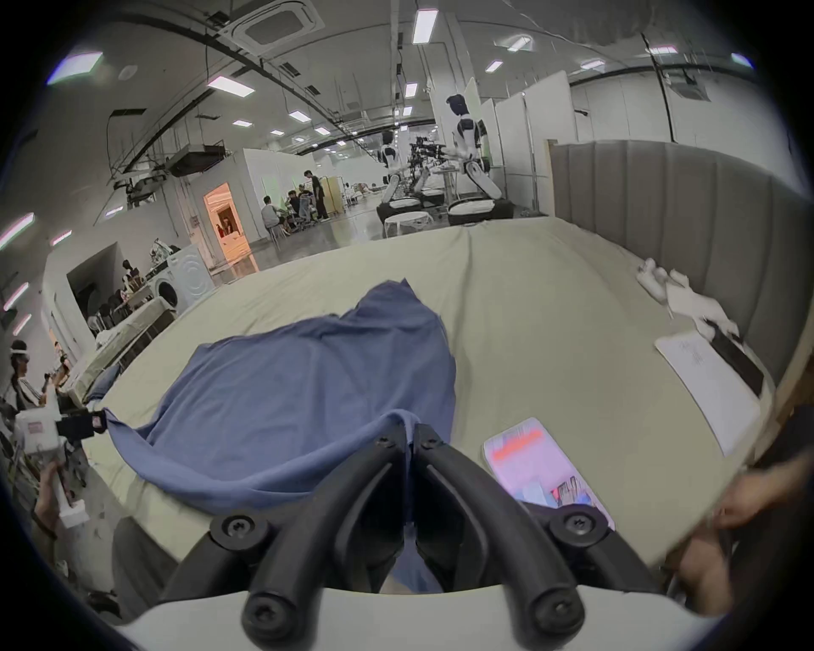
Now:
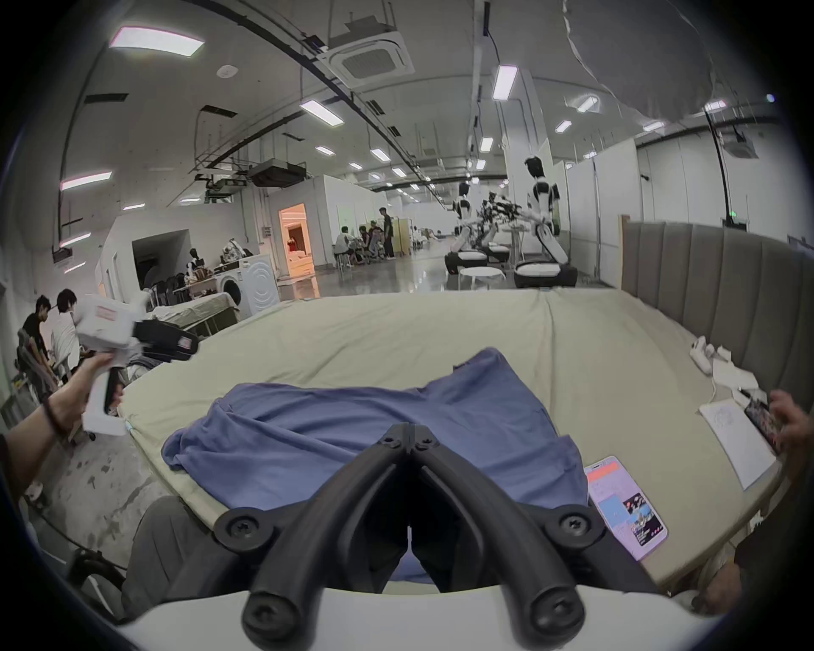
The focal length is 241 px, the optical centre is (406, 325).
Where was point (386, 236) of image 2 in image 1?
[317, 198]
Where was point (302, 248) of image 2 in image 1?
[235, 229]
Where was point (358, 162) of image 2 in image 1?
[279, 128]
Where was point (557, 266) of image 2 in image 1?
[491, 201]
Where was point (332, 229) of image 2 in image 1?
[259, 202]
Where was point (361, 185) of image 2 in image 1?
[285, 151]
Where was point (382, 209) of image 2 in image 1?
[307, 172]
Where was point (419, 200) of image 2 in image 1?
[349, 156]
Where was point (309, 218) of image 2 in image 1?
[235, 196]
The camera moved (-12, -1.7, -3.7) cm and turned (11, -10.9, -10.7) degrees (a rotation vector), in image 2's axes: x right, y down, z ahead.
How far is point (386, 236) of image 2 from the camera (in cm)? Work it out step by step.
In image 1: (317, 198)
Lens distortion: too large to triangulate
Estimated depth: about 723.7 cm
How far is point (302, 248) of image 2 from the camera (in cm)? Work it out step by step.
In image 1: (235, 229)
Lens distortion: too large to triangulate
Estimated depth: about 744.3 cm
